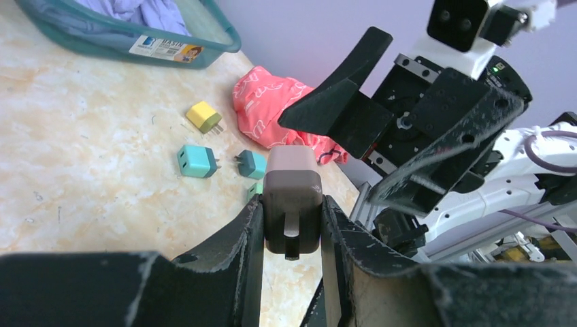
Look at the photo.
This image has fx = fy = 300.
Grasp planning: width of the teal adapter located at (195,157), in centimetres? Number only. 5
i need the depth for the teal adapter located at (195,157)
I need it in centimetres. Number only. 41
